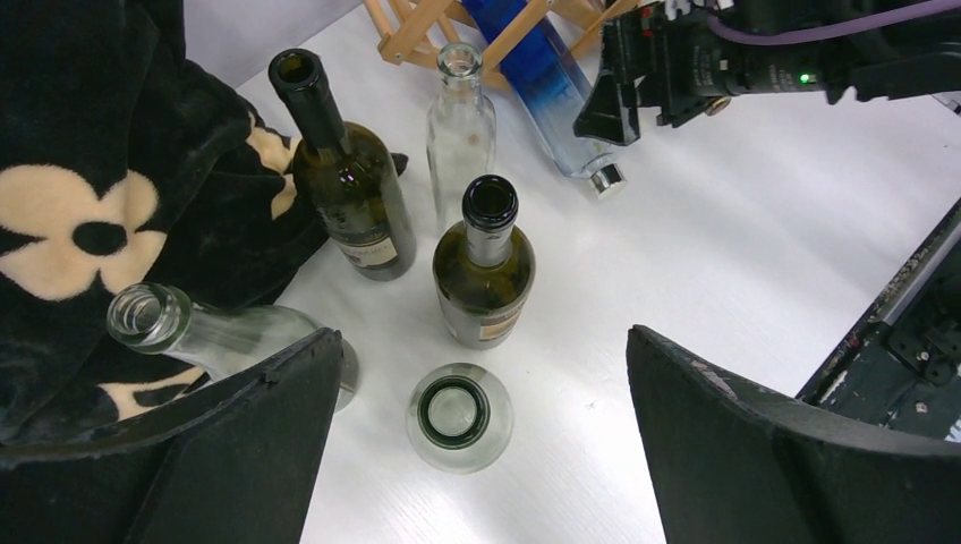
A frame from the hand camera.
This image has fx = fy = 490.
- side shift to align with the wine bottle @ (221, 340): left by 14.4 cm
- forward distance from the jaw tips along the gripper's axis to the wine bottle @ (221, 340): 6.2 cm
